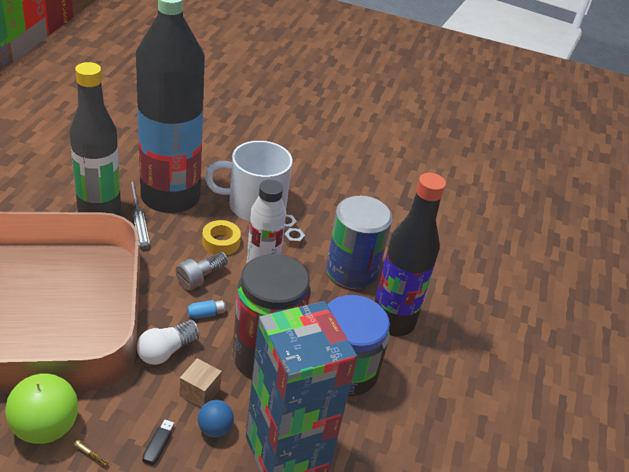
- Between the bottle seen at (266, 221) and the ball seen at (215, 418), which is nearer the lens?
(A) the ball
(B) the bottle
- A
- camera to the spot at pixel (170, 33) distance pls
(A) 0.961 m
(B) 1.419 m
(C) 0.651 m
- A
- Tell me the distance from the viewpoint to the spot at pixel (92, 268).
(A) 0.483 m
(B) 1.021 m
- B
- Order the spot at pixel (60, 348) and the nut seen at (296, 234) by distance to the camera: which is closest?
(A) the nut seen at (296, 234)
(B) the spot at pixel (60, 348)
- B
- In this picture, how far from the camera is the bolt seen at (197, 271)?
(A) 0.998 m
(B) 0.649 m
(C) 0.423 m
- A
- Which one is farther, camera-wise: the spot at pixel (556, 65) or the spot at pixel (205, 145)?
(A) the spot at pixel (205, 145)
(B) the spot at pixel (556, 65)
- B
